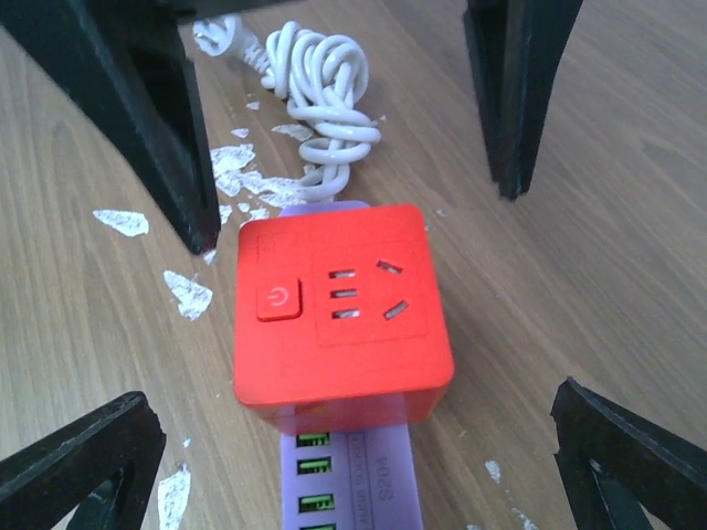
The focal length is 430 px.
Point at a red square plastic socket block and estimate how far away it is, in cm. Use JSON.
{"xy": [343, 341], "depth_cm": 11.8}
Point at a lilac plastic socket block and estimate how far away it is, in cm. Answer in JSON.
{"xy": [369, 480], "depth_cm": 15.4}
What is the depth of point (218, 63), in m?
0.323
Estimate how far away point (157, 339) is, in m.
0.212
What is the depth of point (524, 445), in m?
0.191
